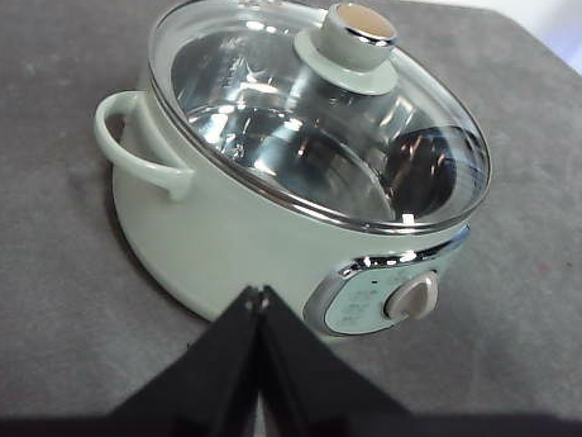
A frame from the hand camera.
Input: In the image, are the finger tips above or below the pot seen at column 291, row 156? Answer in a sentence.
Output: The finger tips appear below the pot seen at column 291, row 156 in the image.
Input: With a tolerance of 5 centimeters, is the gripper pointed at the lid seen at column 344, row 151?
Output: no
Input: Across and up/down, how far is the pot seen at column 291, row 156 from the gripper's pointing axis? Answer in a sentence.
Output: The alignment correction needed for the pot seen at column 291, row 156 in the end effector's frame is 1 inch right and 3 inches down.
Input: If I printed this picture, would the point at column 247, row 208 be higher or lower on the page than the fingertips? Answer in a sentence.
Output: In the picture, the point at column 247, row 208 appears higher than the fingertips.
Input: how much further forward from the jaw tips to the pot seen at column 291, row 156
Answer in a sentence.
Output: Along where the gripper points, the separation between its tips and the pot seen at column 291, row 156 is 13 inches.
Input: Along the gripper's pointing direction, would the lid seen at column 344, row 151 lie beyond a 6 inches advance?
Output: yes
